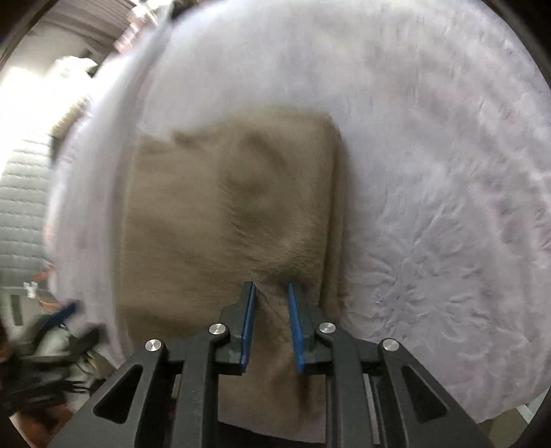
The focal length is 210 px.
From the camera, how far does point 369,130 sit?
143 millimetres

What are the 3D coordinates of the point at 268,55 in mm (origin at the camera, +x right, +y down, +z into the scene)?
(-2, -234, 202)

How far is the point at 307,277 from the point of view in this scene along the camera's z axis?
0.443ft

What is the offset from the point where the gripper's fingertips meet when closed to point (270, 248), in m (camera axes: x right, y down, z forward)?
(-0.001, -0.027, 0.023)

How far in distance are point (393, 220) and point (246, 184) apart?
0.12 m

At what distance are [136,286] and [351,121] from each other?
242 millimetres

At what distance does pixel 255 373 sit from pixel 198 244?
111 millimetres

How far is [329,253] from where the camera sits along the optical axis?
0.14 meters

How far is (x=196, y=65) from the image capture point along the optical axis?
0.889 feet

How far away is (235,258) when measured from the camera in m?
0.16

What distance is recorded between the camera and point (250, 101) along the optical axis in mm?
203

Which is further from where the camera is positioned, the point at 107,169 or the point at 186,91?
the point at 107,169

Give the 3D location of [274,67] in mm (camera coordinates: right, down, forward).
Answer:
(5, -201, 196)

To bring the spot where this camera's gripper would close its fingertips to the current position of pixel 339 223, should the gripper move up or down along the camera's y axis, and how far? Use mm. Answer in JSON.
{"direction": "up", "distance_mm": 45}

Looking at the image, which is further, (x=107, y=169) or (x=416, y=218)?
(x=107, y=169)

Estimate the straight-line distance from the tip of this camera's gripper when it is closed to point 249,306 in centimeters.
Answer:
3.4

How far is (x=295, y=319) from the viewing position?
0.09 metres

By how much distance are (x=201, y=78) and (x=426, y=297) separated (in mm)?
387

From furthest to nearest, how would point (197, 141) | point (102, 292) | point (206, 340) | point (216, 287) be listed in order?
point (102, 292)
point (197, 141)
point (216, 287)
point (206, 340)

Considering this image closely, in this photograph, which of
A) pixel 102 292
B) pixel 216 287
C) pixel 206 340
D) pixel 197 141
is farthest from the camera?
pixel 102 292

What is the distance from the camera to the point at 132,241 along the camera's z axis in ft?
0.62

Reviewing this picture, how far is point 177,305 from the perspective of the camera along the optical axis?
155 mm

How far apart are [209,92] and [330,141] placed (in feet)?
0.65

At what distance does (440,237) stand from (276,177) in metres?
0.13

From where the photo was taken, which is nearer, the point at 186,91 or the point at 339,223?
the point at 339,223

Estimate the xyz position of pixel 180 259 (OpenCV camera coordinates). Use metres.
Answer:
(-0.077, 0.020, 0.170)

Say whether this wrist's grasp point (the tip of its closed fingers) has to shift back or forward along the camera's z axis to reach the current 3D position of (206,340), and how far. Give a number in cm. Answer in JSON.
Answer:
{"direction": "back", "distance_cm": 5.9}
